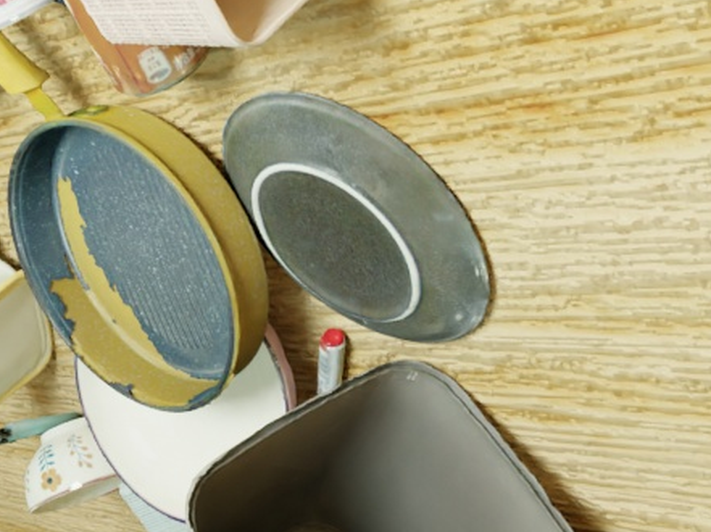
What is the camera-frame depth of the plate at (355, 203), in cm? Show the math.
Edge pixels: (242, 103), (471, 331)
Real span parallel to the image plane ≈ 17.8 cm
Span in pixels = √((471 - 242)² + (331 - 103)²) = 323 px
Focal length ≈ 1480 px
Distance from the camera = focal length · real span / span in pixels = 1480 · 17.8 / 323 = 81.6 cm
